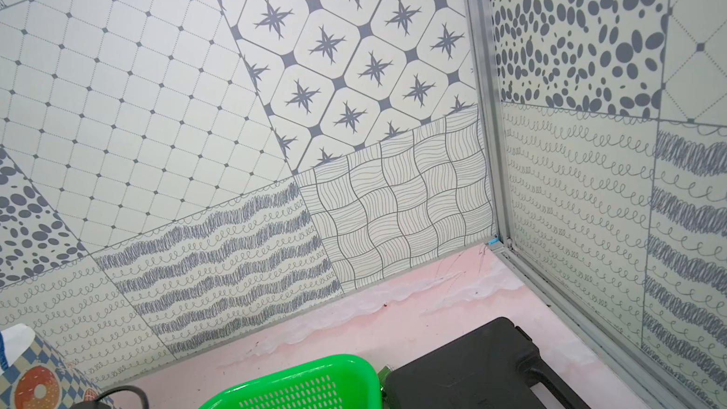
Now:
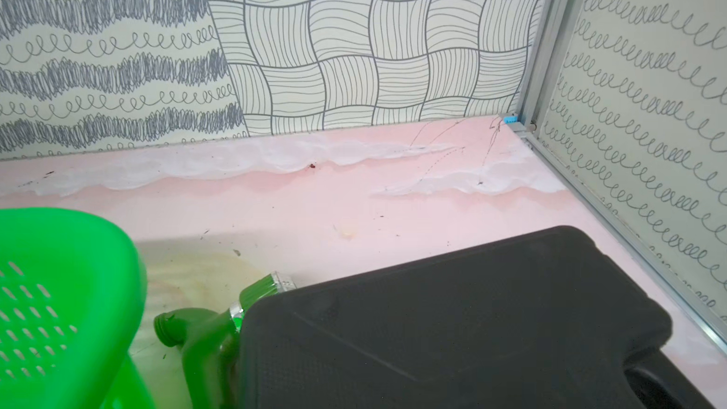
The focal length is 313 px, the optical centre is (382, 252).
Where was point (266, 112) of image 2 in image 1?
[352, 279]
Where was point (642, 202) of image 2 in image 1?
[573, 279]
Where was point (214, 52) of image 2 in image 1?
[325, 260]
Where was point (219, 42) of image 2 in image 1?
[326, 255]
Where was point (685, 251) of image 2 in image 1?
[600, 303]
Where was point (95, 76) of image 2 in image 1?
[270, 288]
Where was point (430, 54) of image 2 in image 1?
[434, 224]
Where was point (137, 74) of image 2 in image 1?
[289, 281]
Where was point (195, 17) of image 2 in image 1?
[316, 248]
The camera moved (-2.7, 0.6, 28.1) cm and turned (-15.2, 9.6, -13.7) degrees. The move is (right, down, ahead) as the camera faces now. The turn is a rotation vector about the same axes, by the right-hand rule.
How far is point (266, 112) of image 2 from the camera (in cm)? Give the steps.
In image 1: (352, 279)
Lens distortion: small, but non-square pixels can throw off triangulation
Depth ≈ 40.4 cm
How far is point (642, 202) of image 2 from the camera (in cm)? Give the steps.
In image 1: (573, 279)
Lens distortion: small
Corrected for the turn = (573, 279) rotated by (15.2, -9.6, 13.7) degrees = (506, 232)
Disparity in x = 506 - 642 = -136 px
Pixels from centre = 506 - 382 = 124 px
Depth = (focal length * move right - pixels from centre * move ahead) / disparity = (313 * (-2.7) - 124 * 28.1) / (-136) = (-845.1 - 3484.4) / (-136) = -4329.5 / (-136) = 31.8 cm
